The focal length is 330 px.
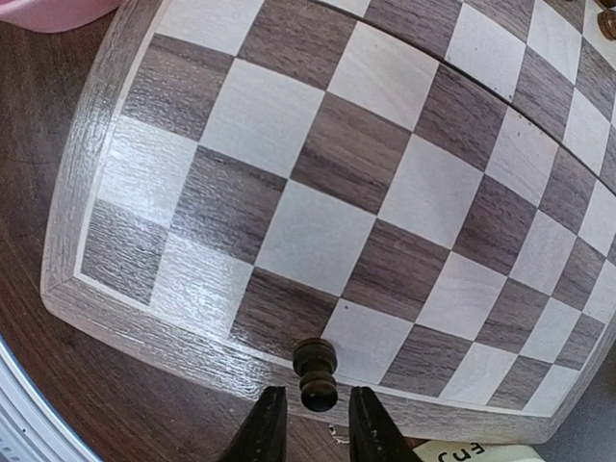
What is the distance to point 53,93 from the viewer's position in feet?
0.355

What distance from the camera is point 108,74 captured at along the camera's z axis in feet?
0.288

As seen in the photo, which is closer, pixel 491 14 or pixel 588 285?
pixel 491 14

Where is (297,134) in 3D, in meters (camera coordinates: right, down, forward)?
(-0.005, -0.029, 0.097)

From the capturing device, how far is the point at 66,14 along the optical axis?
0.099 m

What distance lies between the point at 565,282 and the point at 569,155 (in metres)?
0.056

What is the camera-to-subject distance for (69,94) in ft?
0.359

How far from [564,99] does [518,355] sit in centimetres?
11.4

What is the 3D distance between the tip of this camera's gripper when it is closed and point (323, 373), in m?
0.010

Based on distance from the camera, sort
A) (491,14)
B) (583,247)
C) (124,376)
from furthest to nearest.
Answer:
(124,376) > (583,247) > (491,14)

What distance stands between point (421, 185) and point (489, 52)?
0.058 meters

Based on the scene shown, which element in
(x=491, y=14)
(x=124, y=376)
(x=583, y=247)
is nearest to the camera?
(x=491, y=14)

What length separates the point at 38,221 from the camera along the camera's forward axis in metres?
0.118

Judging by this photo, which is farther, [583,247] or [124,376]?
[124,376]

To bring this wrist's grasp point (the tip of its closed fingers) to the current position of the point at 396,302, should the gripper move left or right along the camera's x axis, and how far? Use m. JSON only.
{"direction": "right", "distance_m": 0.028}

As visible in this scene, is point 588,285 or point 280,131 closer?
point 280,131

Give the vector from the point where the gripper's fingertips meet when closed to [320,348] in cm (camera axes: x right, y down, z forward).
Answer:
(0.1, -1.3, 1.7)

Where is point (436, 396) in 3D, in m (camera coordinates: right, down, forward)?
(0.053, 0.072, 0.121)

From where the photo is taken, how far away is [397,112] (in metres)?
0.098

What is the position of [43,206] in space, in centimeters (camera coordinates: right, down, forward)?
(-12.7, -1.0, 11.7)

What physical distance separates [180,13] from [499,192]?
0.417ft

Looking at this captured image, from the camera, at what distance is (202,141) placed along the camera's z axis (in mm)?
95

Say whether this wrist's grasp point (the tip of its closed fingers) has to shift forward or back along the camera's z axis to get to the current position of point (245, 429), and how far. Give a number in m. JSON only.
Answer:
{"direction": "back", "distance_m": 0.024}

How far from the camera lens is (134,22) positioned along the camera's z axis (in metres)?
0.085

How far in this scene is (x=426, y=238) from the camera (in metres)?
0.107

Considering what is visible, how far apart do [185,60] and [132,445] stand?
203mm

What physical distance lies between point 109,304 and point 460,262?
0.130 metres
